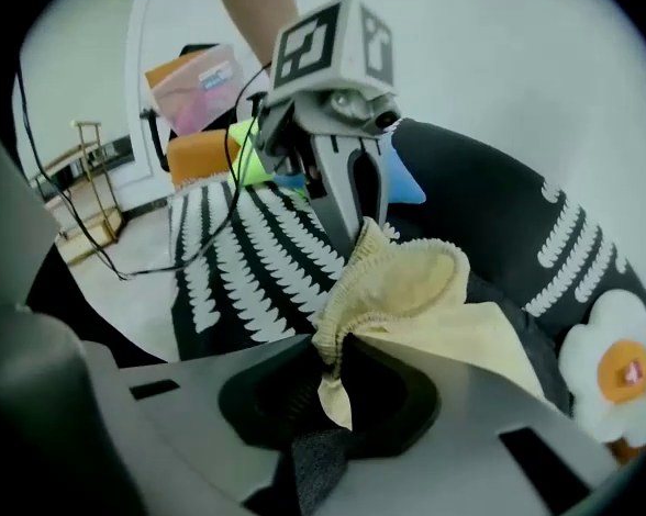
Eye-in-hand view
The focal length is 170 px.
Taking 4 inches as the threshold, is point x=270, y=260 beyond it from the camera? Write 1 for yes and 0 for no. 1
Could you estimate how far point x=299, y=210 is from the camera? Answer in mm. About 370 millimetres
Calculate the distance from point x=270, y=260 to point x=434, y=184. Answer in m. About 0.426 metres
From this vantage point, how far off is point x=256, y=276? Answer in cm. About 23.4 centimetres
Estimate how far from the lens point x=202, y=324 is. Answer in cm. About 17.6 centimetres
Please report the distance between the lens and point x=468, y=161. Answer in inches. About 11.1 inches
